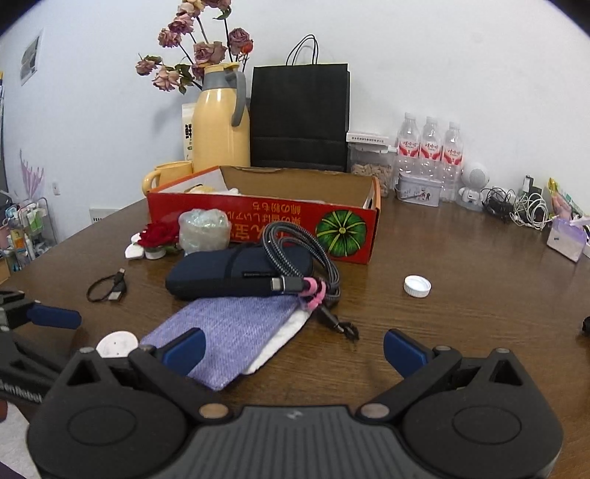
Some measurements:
Q: What distance separates point (102, 230) from the camera?
A: About 0.415 m
Q: Looking at this photo, would you say the lilac woven cloth at (225, 331) is nearer to the camera than point (400, 392)?
A: No
Q: What depth does the camera see point (448, 377) at?
A: About 0.074 m
